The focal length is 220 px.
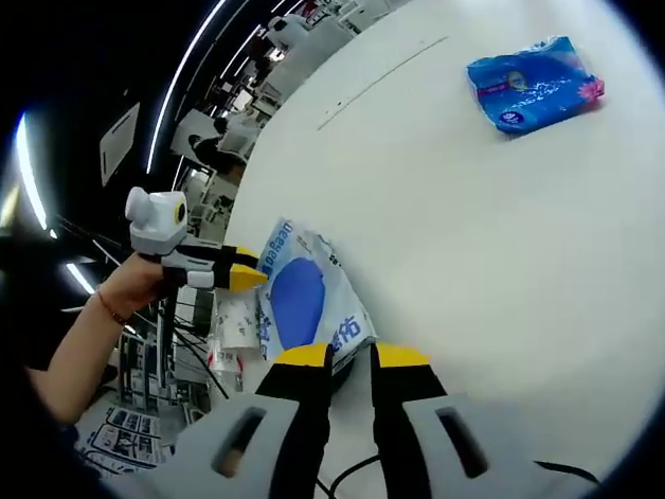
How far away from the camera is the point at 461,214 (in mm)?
131

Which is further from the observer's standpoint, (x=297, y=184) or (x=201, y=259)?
(x=297, y=184)

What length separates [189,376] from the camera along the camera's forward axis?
49.91 inches

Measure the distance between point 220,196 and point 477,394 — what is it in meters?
4.831

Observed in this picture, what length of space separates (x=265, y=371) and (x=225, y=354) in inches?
3.36

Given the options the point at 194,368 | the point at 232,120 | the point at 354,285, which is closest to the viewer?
the point at 354,285

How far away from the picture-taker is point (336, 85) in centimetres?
41.8

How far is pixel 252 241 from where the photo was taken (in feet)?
1.378

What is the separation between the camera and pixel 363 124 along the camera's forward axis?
0.262 metres

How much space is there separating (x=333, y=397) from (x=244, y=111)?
139.45 inches

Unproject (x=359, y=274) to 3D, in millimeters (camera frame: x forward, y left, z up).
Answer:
(185, -22, -21)

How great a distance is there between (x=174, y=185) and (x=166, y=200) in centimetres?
588.7

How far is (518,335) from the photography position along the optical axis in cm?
8.1

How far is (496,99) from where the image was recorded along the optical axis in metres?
0.111

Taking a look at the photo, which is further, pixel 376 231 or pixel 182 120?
pixel 182 120

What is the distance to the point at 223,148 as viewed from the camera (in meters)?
2.540

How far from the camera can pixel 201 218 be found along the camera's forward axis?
167.37 inches

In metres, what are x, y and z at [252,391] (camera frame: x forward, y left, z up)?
(0.257, 0.117, -0.203)

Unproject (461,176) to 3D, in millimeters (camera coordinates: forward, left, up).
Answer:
(138, -94, 54)

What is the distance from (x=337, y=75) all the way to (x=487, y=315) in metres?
0.607

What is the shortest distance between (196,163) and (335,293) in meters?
5.931

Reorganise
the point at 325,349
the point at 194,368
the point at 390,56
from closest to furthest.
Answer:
the point at 325,349 → the point at 390,56 → the point at 194,368

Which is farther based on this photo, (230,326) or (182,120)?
(182,120)
